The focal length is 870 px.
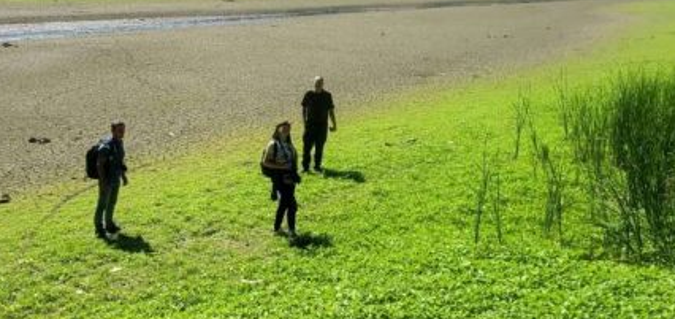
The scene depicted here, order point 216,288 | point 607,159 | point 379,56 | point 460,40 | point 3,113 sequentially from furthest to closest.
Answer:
point 460,40
point 379,56
point 3,113
point 607,159
point 216,288

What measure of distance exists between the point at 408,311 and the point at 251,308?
78.2 inches

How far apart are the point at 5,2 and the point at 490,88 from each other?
113ft

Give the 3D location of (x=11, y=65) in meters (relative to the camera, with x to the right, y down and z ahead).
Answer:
(-12.46, -3.56, 32.12)

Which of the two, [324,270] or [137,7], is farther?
[137,7]

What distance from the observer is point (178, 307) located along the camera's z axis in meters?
11.4

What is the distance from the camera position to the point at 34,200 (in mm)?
16609

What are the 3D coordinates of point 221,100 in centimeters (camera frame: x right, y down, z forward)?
(-385, -194, 2846)

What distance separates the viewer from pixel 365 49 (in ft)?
144

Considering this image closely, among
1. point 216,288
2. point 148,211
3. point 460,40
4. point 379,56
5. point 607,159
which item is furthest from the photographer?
point 460,40

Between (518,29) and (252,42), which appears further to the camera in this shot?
(518,29)

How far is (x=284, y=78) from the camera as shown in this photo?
33.6 meters

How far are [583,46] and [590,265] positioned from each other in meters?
37.5

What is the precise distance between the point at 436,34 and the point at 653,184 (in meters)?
38.9

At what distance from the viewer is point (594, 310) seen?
11.1 meters

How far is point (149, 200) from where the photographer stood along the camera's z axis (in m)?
16.5

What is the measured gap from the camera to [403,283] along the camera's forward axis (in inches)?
473

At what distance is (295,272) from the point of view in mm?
12713

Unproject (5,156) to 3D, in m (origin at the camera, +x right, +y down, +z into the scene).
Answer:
(-7.85, -0.06, 19.94)

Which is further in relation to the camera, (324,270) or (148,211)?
(148,211)

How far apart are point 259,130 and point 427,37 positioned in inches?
1161

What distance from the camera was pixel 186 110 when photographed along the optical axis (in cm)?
2670

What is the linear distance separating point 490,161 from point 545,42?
34129 millimetres
